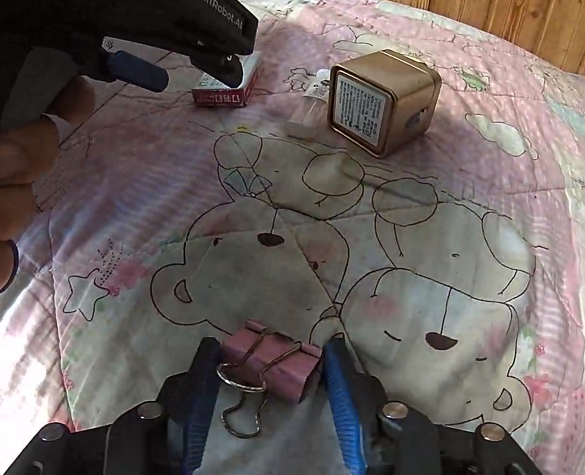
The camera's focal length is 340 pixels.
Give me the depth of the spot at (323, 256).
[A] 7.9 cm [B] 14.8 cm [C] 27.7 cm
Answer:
B
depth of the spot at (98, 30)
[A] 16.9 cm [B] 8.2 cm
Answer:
B
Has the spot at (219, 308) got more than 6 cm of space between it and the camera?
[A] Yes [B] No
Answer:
A
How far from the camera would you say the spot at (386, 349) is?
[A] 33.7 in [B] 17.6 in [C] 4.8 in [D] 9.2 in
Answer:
C
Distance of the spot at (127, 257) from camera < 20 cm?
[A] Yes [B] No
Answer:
A
